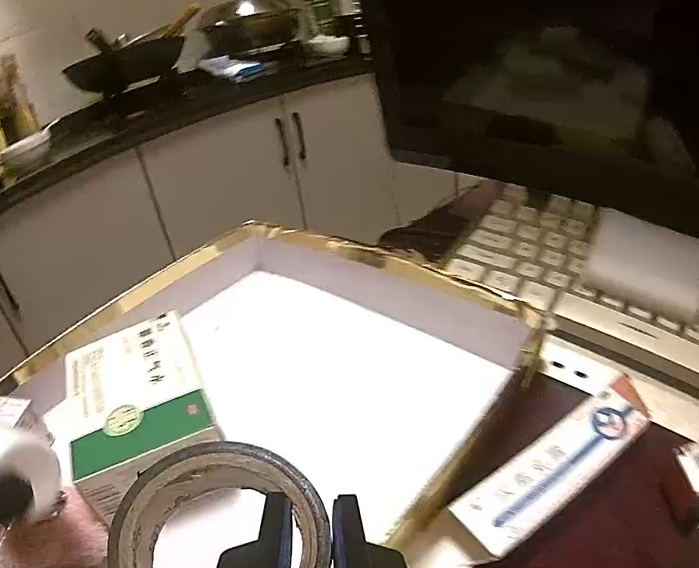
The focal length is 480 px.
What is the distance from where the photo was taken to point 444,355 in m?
0.272

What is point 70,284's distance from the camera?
84.9 centimetres

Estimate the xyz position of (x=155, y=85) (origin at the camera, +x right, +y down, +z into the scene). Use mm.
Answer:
(-493, -550, 1132)

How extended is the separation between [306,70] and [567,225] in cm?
100.4

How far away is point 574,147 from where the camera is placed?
12.19 inches

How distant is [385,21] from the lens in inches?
13.45

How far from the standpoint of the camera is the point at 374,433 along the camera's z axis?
0.229 metres

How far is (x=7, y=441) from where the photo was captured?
0.147 m

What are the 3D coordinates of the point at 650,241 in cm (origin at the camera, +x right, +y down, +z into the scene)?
(19.4, -3.7, 26.8)

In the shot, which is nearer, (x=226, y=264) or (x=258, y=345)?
(x=258, y=345)

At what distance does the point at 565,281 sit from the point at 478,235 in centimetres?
7.2

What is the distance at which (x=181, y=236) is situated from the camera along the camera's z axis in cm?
102.5

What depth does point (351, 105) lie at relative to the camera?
4.244 ft

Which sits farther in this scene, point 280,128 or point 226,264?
point 280,128

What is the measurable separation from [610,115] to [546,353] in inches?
6.68

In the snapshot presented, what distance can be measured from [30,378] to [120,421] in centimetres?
10.6
